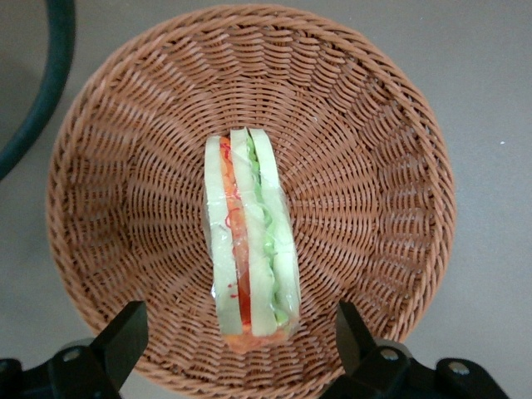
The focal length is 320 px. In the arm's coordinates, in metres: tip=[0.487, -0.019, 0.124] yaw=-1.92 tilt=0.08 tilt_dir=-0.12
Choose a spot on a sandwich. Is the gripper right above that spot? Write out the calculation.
Sandwich: pixel (248, 254)
Spot straight below the gripper: (246, 297)
Gap right in the picture: about 0.001 m
Gap up in the picture: about 0.021 m
Picture right, in the arm's axes = (cos(yaw), sin(yaw)) = (cos(-1.92), sin(-1.92)) = (-0.342, -0.940)
Picture up, in the arm's axes = (-sin(yaw), cos(yaw)) = (0.940, -0.342)
Move = gap right * picture right + gap up * picture up = 0.001 * (-0.342, -0.940) + 0.021 * (0.940, -0.342) = (0.019, -0.008) m
New position = tip + move = (0.487, -0.019) + (0.019, -0.008) = (0.506, -0.027) m
Distance to move = sqrt(0.019^2 + (-0.008)^2) = 0.021 m
Lined up (within 0.02 m)? 0.021 >= 0.02, so no
